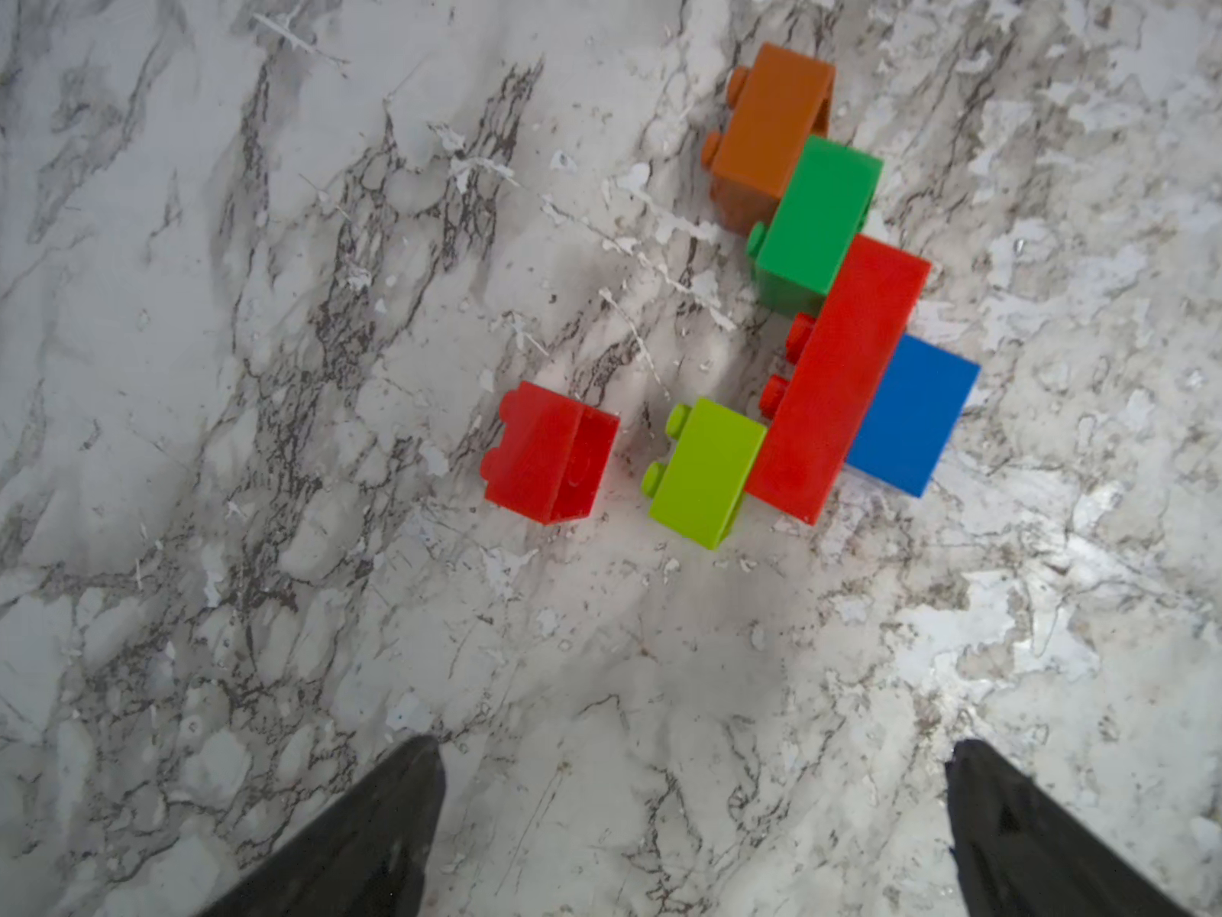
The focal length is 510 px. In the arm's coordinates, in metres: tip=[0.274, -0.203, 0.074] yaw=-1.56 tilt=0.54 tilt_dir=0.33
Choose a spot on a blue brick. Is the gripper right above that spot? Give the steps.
Blue brick: at (929, 380)
Spot straight below the gripper: (726, 652)
Error right in the image ≈ 0.051 m
Error up in the image ≈ 0.069 m
Image right, in the arm's axes = (cos(yaw), sin(yaw)) = (cos(-1.56), sin(-1.56)) = (0.011, -1.000)
Image up, in the arm's axes = (-sin(yaw), cos(yaw)) = (1.000, 0.011)
Move = error right × image right + error up × image up = 0.051 × (0.011, -1.000) + 0.069 × (1.000, 0.011) = (0.070, -0.050) m
Goal = tip + move = (0.274, -0.203) + (0.070, -0.050) = (0.344, -0.253) m
Length of the move = √(0.070² + (-0.050)²) = 0.086 m
Lined up (within 0.02 m)? 0.086 ≥ 0.02, so no
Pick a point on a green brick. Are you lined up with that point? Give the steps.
Green brick: at (694, 488)
Spot straight below the gripper: (726, 652)
Error right in the image ≈ -0.004 m
Error up in the image ≈ 0.046 m
Image right, in the arm's axes = (cos(yaw), sin(yaw)) = (cos(-1.56), sin(-1.56)) = (0.011, -1.000)
Image up, in the arm's axes = (-sin(yaw), cos(yaw)) = (1.000, 0.011)
Move = error right × image right + error up × image up = -0.004 × (0.011, -1.000) + 0.046 × (1.000, 0.011) = (0.046, 0.005) m
Goal = tip + move = (0.274, -0.203) + (0.046, 0.005) = (0.320, -0.198) m
Length of the move = √(0.046² + 0.005²) = 0.046 m
Lined up (within 0.02 m)? 0.046 ≥ 0.02, so no
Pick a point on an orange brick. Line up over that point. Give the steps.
Orange brick: at (781, 93)
Spot straight below the gripper: (726, 652)
Error right in the image ≈ 0.017 m
Error up in the image ≈ 0.136 m
Image right, in the arm's axes = (cos(yaw), sin(yaw)) = (cos(-1.56), sin(-1.56)) = (0.011, -1.000)
Image up, in the arm's axes = (-sin(yaw), cos(yaw)) = (1.000, 0.011)
Move = error right × image right + error up × image up = 0.017 × (0.011, -1.000) + 0.136 × (1.000, 0.011) = (0.136, -0.016) m
Goal = tip + move = (0.274, -0.203) + (0.136, -0.016) = (0.410, -0.219) m
Length of the move = √(0.136² + (-0.016)²) = 0.137 m
Lined up before the move (within 0.02 m)? 0.137 ≥ 0.02, so no
